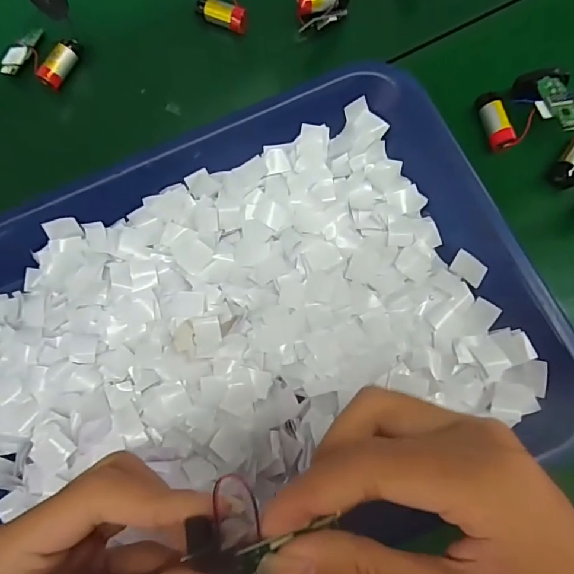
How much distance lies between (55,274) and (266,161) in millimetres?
148

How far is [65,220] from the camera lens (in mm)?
280

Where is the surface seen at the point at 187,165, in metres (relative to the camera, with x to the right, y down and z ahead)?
(-0.061, -0.075, 0.282)

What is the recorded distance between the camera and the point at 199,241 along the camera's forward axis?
0.283 m

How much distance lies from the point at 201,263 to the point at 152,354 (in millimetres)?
60

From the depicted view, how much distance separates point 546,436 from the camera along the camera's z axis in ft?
0.797

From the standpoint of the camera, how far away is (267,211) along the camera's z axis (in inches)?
11.34

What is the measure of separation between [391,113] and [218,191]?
0.395ft

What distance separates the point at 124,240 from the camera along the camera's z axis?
283mm

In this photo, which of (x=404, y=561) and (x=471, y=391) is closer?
(x=404, y=561)

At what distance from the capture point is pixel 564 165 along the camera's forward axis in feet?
0.934

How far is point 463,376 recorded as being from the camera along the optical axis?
0.253 m

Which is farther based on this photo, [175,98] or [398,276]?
[175,98]

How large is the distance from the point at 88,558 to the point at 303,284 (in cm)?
16.4

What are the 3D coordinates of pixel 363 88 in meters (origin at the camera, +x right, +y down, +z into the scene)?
(0.048, -0.125, 0.289)

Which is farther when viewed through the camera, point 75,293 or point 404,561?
point 75,293

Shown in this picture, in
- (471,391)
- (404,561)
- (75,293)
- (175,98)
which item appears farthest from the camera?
(175,98)

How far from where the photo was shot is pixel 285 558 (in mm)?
146

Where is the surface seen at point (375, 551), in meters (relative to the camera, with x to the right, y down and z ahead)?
(0.029, 0.085, 0.148)

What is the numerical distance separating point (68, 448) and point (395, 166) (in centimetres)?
25.2

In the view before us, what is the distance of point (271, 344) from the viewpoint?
0.262 metres

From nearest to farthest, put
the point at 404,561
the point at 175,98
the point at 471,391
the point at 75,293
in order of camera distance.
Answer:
the point at 404,561
the point at 471,391
the point at 75,293
the point at 175,98

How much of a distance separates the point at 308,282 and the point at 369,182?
0.252 ft
